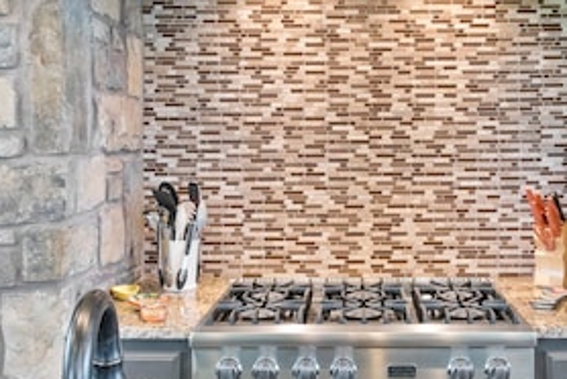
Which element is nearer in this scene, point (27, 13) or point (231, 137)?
point (27, 13)

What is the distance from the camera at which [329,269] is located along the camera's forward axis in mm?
3362

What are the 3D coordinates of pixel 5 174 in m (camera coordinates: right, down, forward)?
(-0.81, -0.05, 2.50)

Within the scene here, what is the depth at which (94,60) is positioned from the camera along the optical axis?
9.12 ft

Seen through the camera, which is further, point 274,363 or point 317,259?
point 317,259

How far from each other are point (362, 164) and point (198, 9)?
91cm

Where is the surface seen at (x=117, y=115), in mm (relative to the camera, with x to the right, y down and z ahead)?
(-592, -271, 3017)

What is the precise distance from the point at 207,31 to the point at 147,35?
0.24 meters

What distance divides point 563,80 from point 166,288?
69.3 inches

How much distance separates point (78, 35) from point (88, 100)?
0.68ft

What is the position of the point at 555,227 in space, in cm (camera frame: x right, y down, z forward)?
(103, 14, 301)

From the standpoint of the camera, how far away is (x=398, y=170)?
10.9 ft

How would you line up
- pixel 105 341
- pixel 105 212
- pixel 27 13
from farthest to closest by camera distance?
pixel 105 212 → pixel 27 13 → pixel 105 341

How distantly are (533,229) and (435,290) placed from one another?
504 mm

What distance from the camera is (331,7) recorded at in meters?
3.28

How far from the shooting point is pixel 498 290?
3043mm

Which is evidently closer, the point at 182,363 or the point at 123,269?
the point at 182,363

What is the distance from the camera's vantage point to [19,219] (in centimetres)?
251

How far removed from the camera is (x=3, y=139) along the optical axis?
2.50m

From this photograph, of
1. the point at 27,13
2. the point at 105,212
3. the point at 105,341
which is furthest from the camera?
the point at 105,212

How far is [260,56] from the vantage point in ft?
10.9

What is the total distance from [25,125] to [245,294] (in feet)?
3.35

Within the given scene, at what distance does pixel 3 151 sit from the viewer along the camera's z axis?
2500 millimetres
